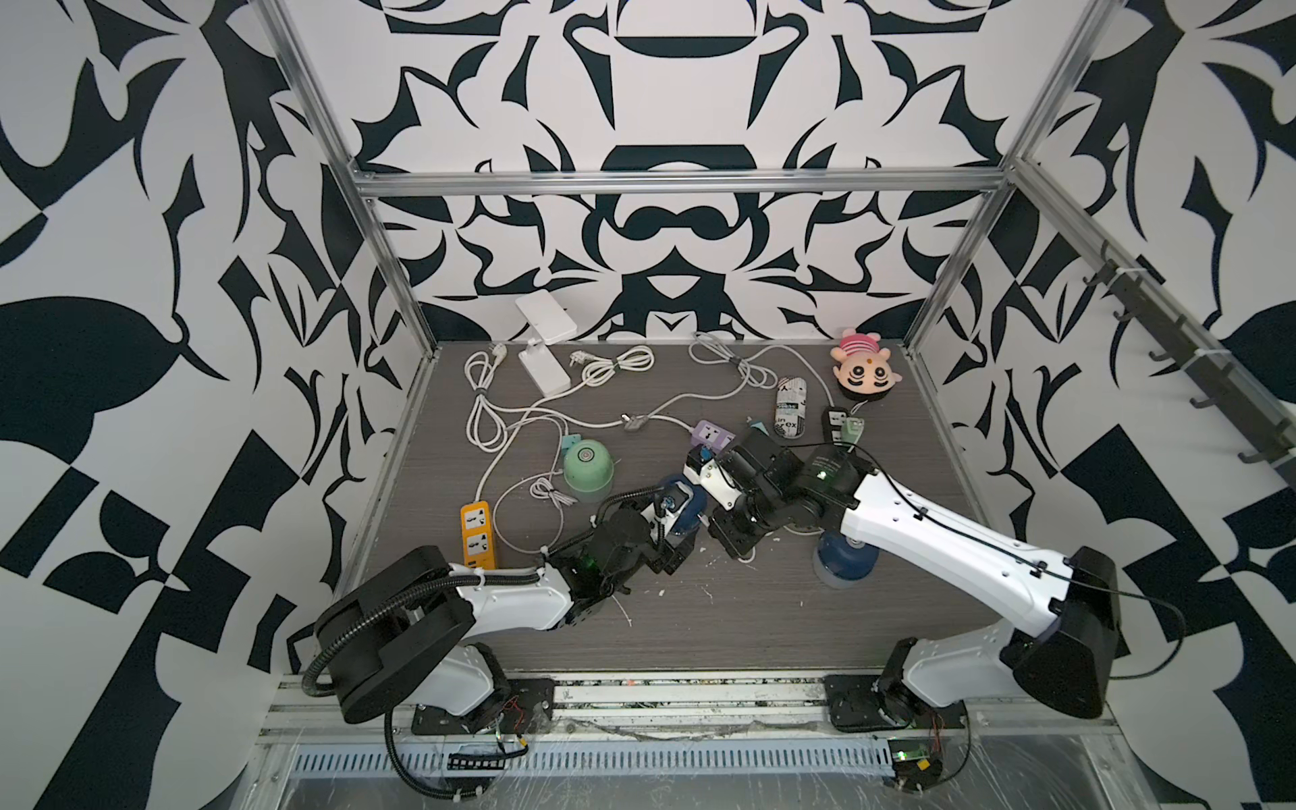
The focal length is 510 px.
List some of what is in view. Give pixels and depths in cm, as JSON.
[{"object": "green charger adapter", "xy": [850, 428], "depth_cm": 98.1}, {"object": "blue cordless grinder front", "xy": [841, 561], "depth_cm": 80.2}, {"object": "pink cartoon face toy", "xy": [862, 370], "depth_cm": 106.5}, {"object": "white folding desk lamp", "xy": [549, 325], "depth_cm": 91.0}, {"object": "cream thick power cord", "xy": [634, 422], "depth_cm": 104.9}, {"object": "purple power strip", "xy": [702, 428], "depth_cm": 104.4}]
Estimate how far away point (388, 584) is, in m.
0.46
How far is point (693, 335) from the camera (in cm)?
123.7
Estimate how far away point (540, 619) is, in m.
0.58
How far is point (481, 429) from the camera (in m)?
1.06
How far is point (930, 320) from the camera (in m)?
1.18
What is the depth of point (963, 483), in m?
1.03
